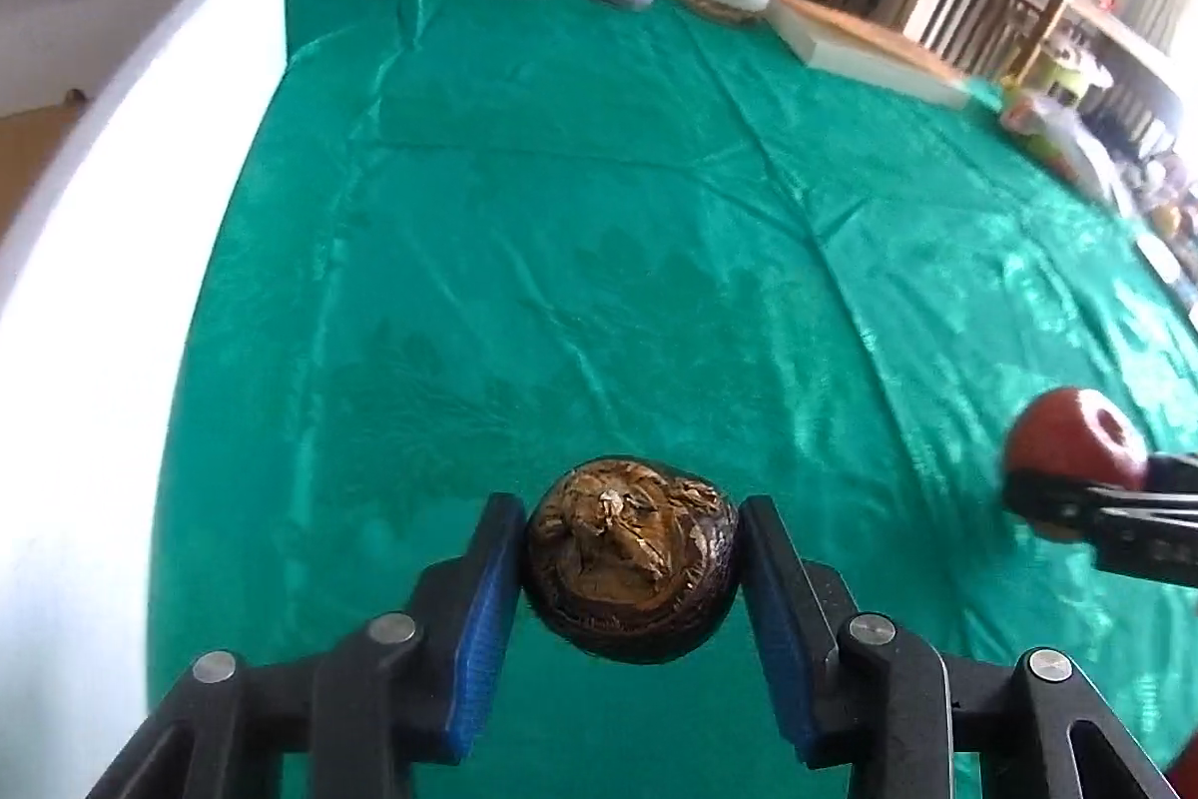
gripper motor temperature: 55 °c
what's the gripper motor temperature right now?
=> it's reading 55 °c.
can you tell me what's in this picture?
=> a black gripper with blue pads holds a round, dark brown wrinkled item over a shiny green cloth, with another gripper holding a red fruit-like object on the right and some clutter in the background.
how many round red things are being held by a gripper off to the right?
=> there's one.
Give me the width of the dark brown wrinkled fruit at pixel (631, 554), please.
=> 3.8 cm
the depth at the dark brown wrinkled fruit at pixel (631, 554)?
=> 9.7 cm
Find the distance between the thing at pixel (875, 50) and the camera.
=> 51.1 cm
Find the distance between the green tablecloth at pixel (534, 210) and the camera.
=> 28.2 cm
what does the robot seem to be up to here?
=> it looks like it's picking up or moving items over a table.
